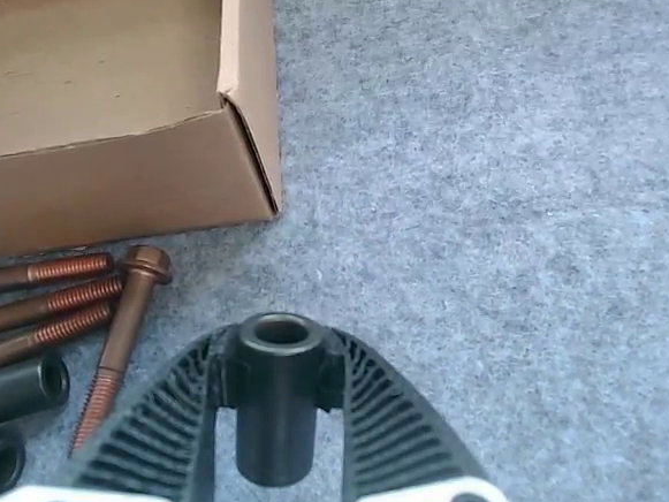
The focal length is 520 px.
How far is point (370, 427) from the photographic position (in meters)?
0.093

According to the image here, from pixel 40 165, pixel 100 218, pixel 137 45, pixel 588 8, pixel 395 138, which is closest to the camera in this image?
pixel 40 165

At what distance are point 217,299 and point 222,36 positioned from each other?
89mm

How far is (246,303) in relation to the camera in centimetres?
18.7

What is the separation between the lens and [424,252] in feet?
0.620

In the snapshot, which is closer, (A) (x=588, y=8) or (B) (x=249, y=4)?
(B) (x=249, y=4)

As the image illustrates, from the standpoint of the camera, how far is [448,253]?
18.8 cm

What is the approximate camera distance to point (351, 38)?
247 millimetres

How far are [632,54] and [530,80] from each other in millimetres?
44

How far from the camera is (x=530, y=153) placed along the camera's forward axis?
20.4 cm

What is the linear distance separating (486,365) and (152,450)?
0.372 feet

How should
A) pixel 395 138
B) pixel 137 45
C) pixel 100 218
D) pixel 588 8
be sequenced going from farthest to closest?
pixel 137 45
pixel 588 8
pixel 395 138
pixel 100 218

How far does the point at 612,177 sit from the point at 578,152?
1.6 centimetres

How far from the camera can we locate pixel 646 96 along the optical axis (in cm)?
21.1

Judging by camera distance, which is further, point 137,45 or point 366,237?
point 137,45

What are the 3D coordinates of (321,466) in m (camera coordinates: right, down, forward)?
(-0.004, 0.065, 0.159)

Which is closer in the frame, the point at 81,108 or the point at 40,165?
the point at 40,165

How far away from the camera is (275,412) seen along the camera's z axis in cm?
11.2

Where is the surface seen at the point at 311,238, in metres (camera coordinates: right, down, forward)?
(-0.009, -0.005, 0.197)

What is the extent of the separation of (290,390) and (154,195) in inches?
3.73

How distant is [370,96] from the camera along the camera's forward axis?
22.8 centimetres

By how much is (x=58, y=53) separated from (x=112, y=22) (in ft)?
0.107

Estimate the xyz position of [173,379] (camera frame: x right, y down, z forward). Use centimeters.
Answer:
(-3.2, 2.5, 10.3)
